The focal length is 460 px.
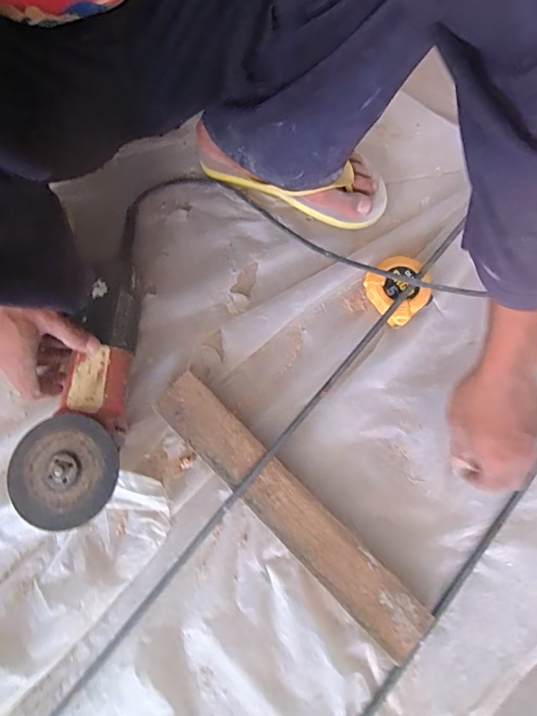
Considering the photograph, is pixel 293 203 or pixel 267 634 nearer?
pixel 267 634

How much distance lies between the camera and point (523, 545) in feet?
1.569

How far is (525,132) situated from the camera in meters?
0.241

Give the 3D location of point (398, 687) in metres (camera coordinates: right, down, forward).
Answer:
(0.121, 0.309, 0.450)

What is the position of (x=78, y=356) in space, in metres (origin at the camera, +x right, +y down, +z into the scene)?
(-0.191, -0.002, 0.450)

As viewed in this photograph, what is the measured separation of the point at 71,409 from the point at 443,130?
1.799 ft

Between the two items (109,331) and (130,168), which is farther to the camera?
(130,168)

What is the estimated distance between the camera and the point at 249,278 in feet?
1.748

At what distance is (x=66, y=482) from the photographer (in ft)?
1.314

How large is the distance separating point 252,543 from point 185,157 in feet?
1.508

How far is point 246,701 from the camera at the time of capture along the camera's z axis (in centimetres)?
44.0

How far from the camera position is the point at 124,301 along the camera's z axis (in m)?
0.469

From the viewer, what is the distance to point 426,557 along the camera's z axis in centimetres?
47.3

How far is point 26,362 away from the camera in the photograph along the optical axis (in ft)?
1.329

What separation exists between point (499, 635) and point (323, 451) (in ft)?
0.773

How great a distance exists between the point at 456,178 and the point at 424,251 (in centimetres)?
11.7

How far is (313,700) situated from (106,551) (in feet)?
0.783

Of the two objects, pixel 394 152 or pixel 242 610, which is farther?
pixel 394 152

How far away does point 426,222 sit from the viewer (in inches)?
21.64

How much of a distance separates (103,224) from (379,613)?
51.2 centimetres

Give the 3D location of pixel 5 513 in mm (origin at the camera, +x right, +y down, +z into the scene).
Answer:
(-271, 160, 468)
